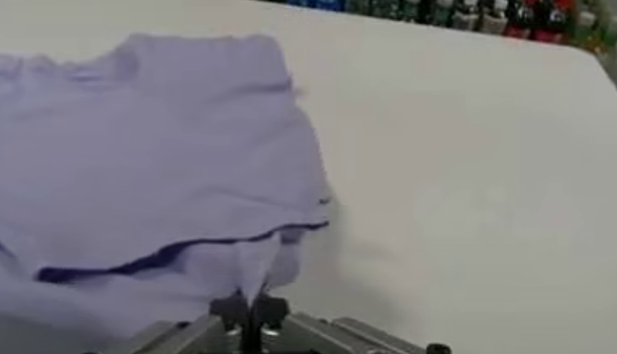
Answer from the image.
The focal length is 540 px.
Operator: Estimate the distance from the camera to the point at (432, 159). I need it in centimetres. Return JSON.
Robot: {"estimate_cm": 44.3}
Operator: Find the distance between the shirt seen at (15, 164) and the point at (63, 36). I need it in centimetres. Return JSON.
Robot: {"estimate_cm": 22.7}
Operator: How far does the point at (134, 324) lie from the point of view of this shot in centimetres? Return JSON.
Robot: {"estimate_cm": 27.1}
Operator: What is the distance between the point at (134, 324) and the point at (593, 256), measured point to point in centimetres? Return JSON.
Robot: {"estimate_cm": 30.3}
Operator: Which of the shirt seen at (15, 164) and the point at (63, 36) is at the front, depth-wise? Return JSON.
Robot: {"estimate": "shirt seen at (15, 164)"}
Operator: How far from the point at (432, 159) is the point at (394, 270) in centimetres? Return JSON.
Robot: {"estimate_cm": 13.4}
